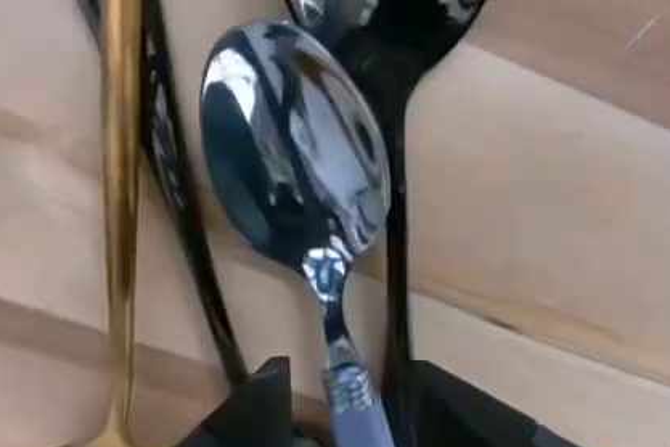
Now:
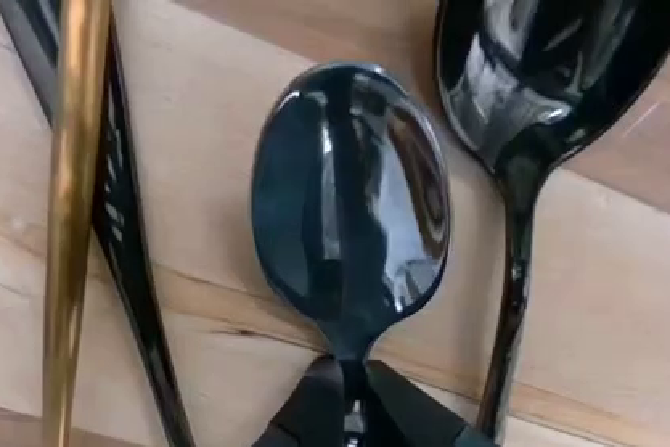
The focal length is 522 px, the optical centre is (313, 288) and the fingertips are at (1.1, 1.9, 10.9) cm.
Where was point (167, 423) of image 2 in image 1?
[217, 341]
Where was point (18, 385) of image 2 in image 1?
[74, 294]
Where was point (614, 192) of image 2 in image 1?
[614, 107]
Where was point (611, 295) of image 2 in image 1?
[613, 212]
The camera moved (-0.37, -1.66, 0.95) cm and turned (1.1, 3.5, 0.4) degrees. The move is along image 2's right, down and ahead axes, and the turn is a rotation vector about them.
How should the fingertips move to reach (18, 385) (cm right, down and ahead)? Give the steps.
In image 1: (74, 294)
Lens distortion: small
Without the rotation = (74, 294) rotated by (-1.1, -3.5, -0.4) degrees = (34, 306)
Parallax in y = 306 - 385 = -79 px
Pixels from centre = 306 - 288 = 18 px
Depth = (focal length · move down - pixels from centre · move ahead) / parallax = (522 · (-1.66) - 18 · 0.95) / (-79) = (-866.52 - 17.1) / (-79) = -883.62 / (-79) = 11.2 cm
Right of the camera = (x - centre x) · depth / focal length = (18 - 313) · 11.2 / 522 = -6.3 cm
Down from the camera = (y - centre y) · depth / focal length = (385 - 288) · 11.2 / 522 = 2.1 cm
Offset = (right, down, depth) - fingertips = (-6.3, 2.1, 11.2) - (1.1, 1.9, 10.9) = (-7.4, 0.2, 0.3) cm
If I closed now, would that point be between the fingertips? no
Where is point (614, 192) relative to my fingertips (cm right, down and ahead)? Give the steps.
In image 1: (614, 107)
Lens distortion: small
Without the rotation = (614, 107) rotated by (-1.1, -3.5, -0.4) degrees = (570, 122)
Parallax in y = 122 - 192 = -70 px
Pixels from centre = 122 - 288 = -166 px
Depth = (focal length · move down - pixels from centre · move ahead) / parallax = (522 · (-1.66) - (-166) · 0.95) / (-70) = (-866.52 - (-157.7)) / (-70) = -708.82 / (-70) = 10.1 cm
Right of the camera = (x - centre x) · depth / focal length = (614 - 313) · 10.1 / 522 = 5.8 cm
Down from the camera = (y - centre y) · depth / focal length = (192 - 288) · 10.1 / 522 = -1.9 cm
Offset = (right, down, depth) - fingertips = (5.8, -1.9, 10.1) - (1.1, 1.9, 10.9) = (4.7, -3.8, -0.8) cm
If I closed now, would that point be between the fingertips? no
